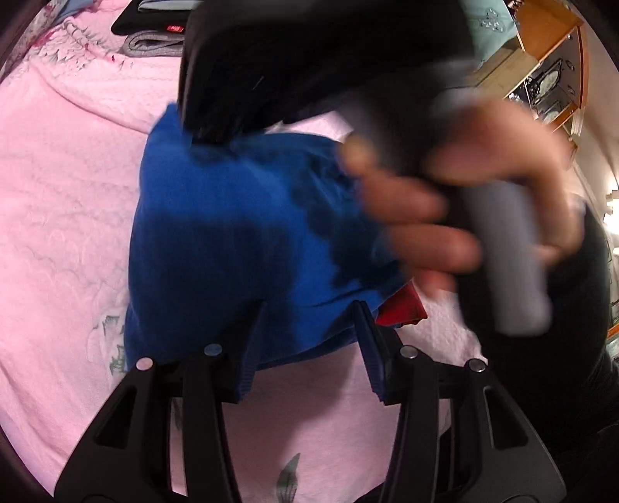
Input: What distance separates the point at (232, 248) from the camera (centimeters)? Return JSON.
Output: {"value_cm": 11}
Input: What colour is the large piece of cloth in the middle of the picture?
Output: Blue
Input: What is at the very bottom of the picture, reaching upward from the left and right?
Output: Two black gripper jaws
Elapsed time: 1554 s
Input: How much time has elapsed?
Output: 1554 s
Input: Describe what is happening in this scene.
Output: A gripper with two black jaws is positioned over a piece of cloth lying on a patterned bedspread or sheet. A person's hand holds a dark handheld device that is blurred and partly blocks the view. More folded fabric lies at the top, and some wooden furniture is visible at the upper right.
